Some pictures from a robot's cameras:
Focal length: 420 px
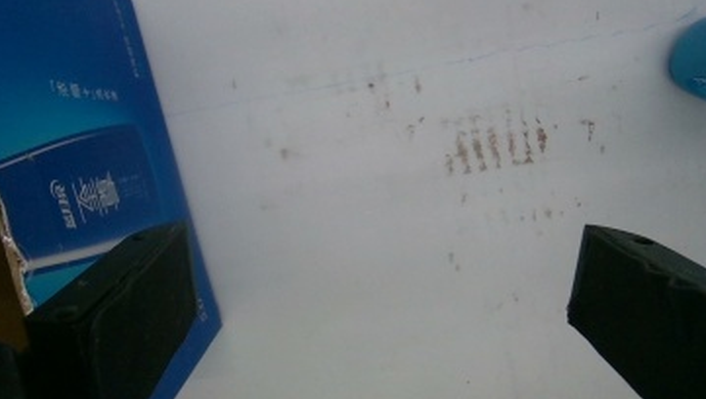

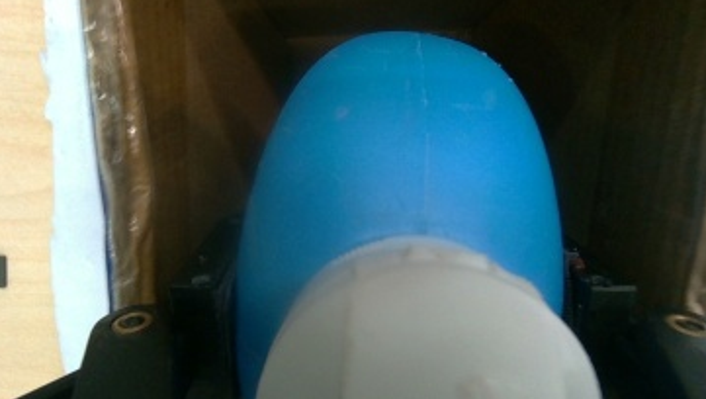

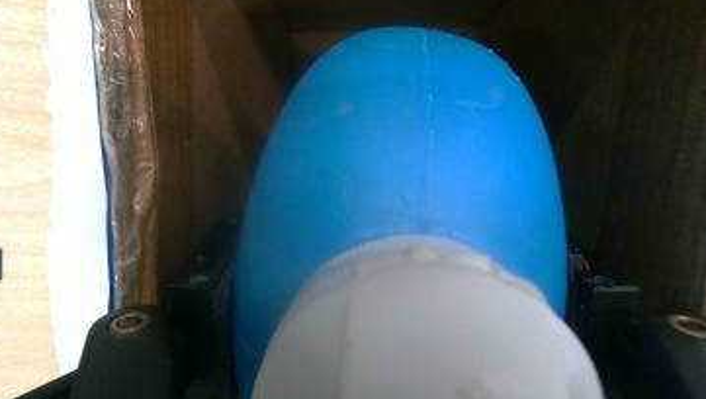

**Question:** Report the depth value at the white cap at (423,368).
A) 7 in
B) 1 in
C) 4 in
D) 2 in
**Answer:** D

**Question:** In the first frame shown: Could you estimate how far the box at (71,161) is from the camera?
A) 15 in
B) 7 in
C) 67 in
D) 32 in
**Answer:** B

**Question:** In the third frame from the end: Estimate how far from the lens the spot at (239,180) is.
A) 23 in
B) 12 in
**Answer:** B

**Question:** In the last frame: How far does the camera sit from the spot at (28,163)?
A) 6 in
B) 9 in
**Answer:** B

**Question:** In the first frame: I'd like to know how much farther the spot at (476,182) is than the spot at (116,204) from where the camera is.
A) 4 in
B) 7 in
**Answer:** A

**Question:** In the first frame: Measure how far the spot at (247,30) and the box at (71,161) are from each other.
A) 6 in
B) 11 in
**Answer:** A

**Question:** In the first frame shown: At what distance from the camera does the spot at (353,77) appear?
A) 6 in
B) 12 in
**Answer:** B

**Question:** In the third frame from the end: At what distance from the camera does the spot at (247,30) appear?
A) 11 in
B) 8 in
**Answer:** A

